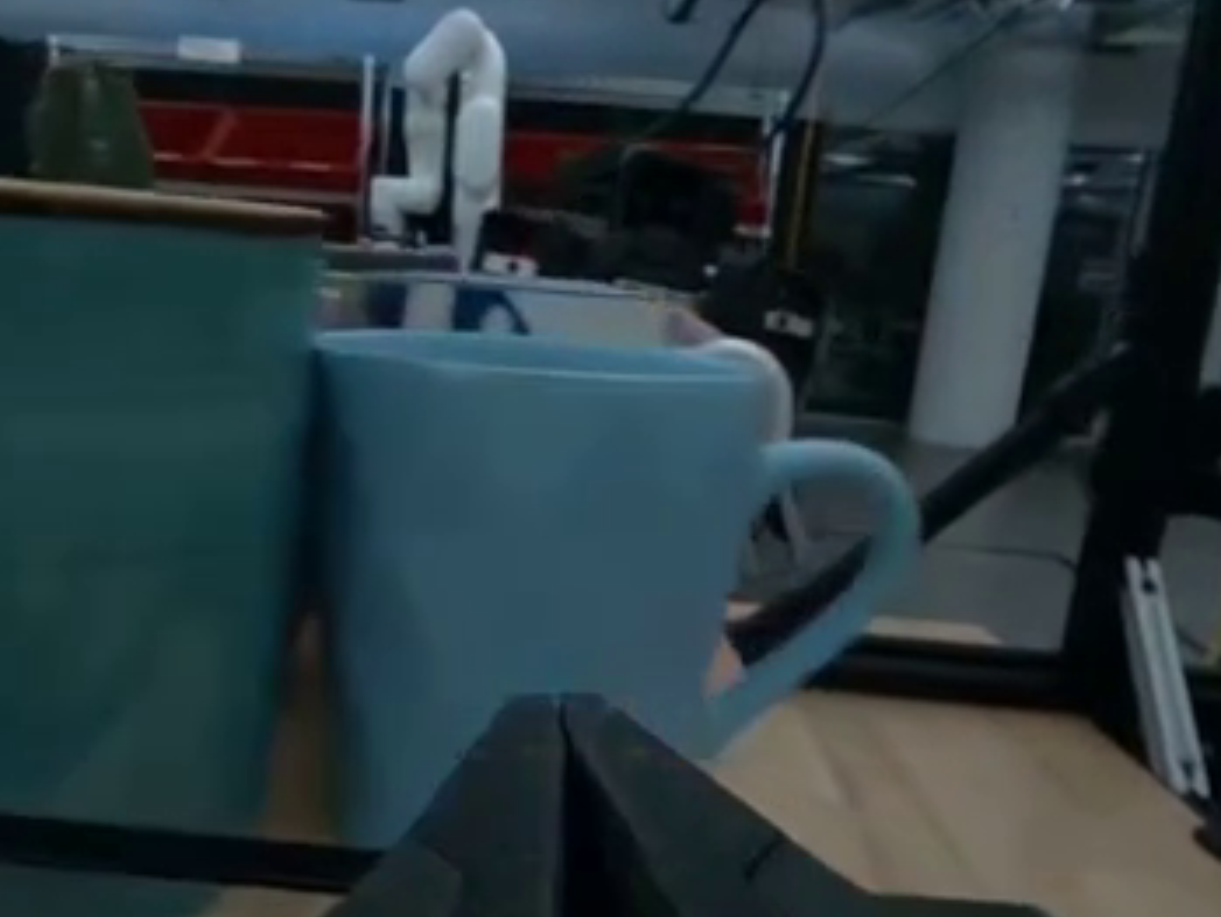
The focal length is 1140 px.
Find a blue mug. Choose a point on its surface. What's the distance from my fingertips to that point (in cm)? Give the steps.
Where the fingertips would meet: pixel (574, 760), depth ≈ 11.0 cm
Blue mug: pixel (533, 603), depth ≈ 18.7 cm
Forward = object depth − fingertip depth = 18.7 − 11.0 = 7.7 cm
Right of the fingertips ≈ 0.0 cm
Down from the fingertips ≈ -1.2 cm
Total distance = √(forward² + right² + down²) = √(7.7² + 0.0² + (-1.2)²) = 7.8 cm
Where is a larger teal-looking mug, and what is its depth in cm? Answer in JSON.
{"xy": [12, 533], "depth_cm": 16.4}
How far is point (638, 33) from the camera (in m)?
4.952
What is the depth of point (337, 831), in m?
0.221
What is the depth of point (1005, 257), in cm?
506.8
